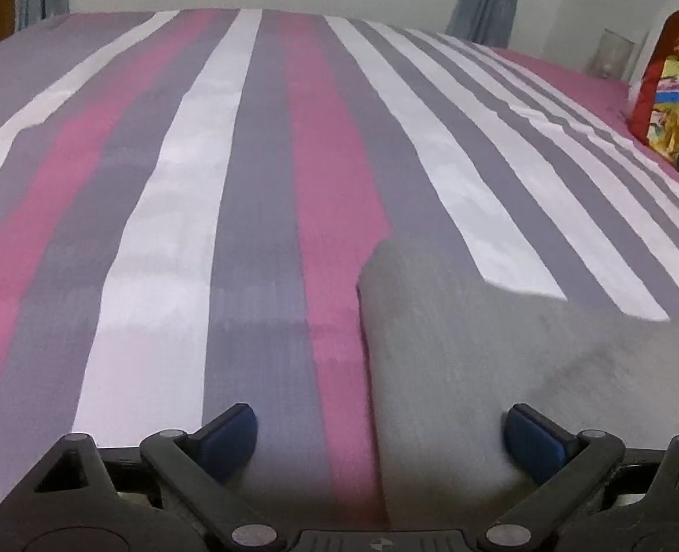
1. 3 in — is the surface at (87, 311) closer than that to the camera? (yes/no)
no
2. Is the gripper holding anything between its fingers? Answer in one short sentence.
No, the gripper's fingers are open with nothing held between them.
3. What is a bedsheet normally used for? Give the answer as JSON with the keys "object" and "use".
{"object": "bedsheet", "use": "covering a mattress"}
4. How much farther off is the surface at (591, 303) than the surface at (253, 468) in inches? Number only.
3.7
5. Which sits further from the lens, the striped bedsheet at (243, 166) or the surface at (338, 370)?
striped bedsheet at (243, 166)
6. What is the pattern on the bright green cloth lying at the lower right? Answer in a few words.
It's grey and plain, not green.
